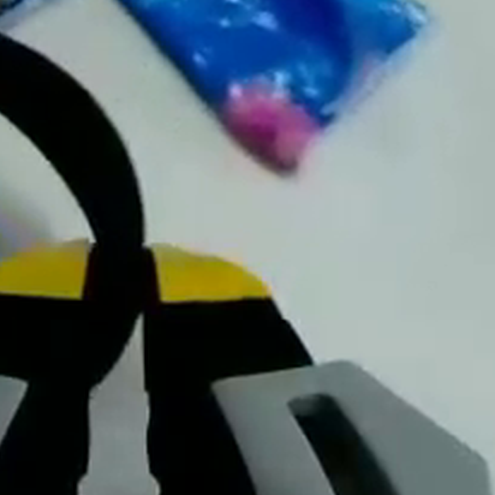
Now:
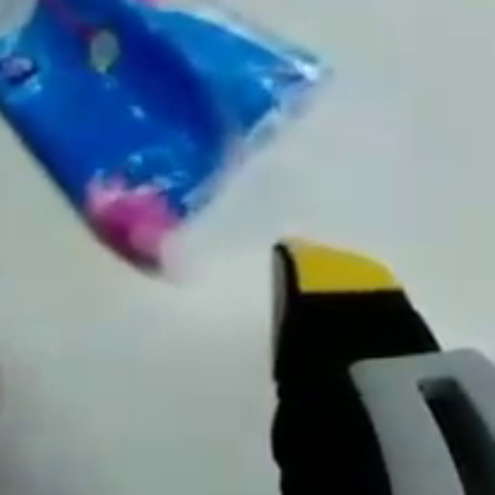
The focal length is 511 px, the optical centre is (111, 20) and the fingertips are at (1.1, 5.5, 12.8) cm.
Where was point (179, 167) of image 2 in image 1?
[314, 82]
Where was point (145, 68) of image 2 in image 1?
out of view
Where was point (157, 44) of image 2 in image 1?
out of view
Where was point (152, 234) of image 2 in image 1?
[294, 137]
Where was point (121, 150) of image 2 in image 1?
[259, 59]
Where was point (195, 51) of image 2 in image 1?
out of view
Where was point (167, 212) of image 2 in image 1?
[307, 120]
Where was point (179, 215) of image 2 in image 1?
[318, 124]
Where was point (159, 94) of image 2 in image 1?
[296, 13]
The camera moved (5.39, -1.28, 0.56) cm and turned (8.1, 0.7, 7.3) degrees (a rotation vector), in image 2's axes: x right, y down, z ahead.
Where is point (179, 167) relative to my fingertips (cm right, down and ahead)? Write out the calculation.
Same point in image 1: (314, 82)
Lens distortion: too large to triangulate
Depth by eye: about 16.9 cm
Right of the camera = (x - centre x) * depth / focal length = (179 - 111) * 16.9 / 511 = 2.2 cm
Down from the camera = (y - centre y) * depth / focal length = (167 - 20) * 16.9 / 511 = 4.9 cm
Offset = (right, down, depth) - fingertips = (2.2, 4.9, 16.9) - (1.1, 5.5, 12.8) = (1.1, -0.6, 4.1) cm
Would closing now pinch that exact spot? no
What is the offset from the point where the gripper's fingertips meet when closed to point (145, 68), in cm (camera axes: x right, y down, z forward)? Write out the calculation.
Same point in image 1: out of view, so can't triangulate
Depth by eye: about 19.6 cm
Right of the camera = (x - centre x) * depth / focal length = (145 - 111) * 19.6 / 511 = 1.3 cm
Down from the camera = (y - centre y) * depth / focal length = (68 - 20) * 19.6 / 511 = 1.8 cm
Offset = (right, down, depth) - fingertips = (1.3, 1.8, 19.6) - (1.1, 5.5, 12.8) = (0.2, -3.7, 6.8) cm
Would closing now pinch that exact spot? no
